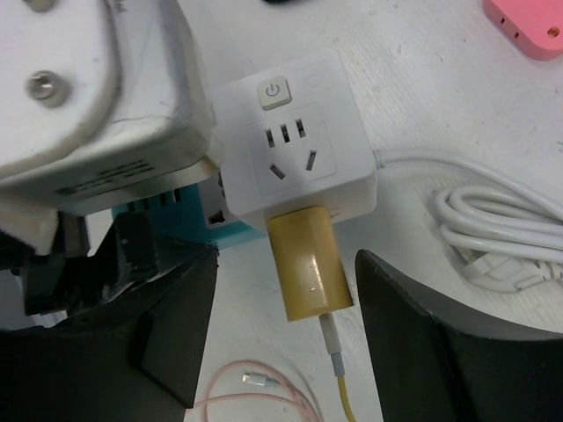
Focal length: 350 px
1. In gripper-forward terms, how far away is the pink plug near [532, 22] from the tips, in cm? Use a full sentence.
Along the gripper's pointing direction, the pink plug near [532, 22] lies ahead of the fingertips by 14 cm.
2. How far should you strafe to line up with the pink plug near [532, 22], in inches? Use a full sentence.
The lateral shift required before the jaws line up with the pink plug near [532, 22] is 6 in to the right.
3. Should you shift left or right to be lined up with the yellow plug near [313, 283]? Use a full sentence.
Horizontally, the yellow plug near [313, 283] is offset from the gripper to the right.
